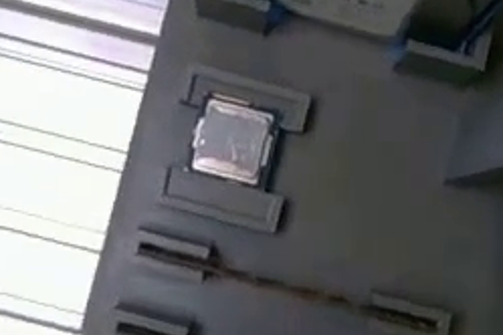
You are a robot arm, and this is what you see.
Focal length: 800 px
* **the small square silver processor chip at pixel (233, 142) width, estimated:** 0.03 m.
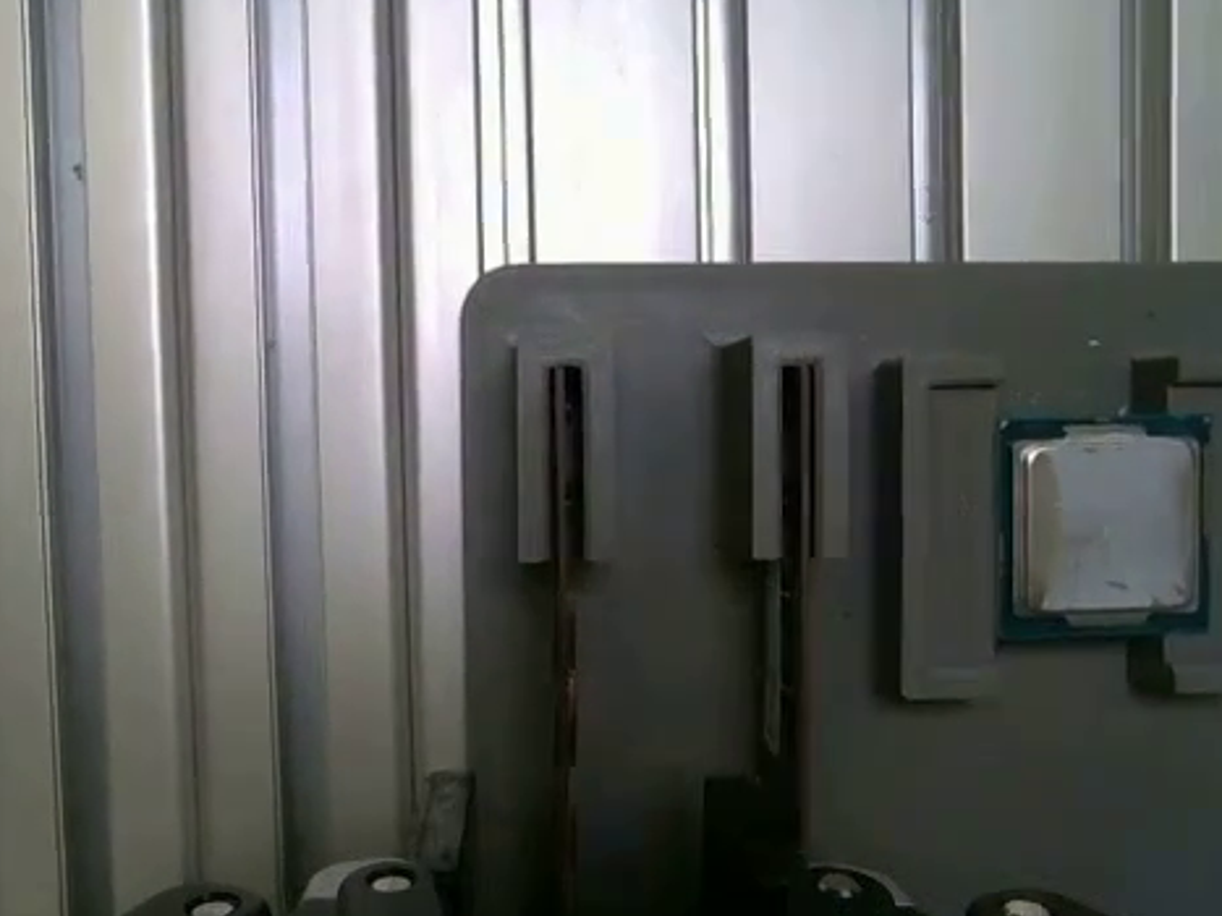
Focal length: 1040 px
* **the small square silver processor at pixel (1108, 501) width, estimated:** 0.03 m.
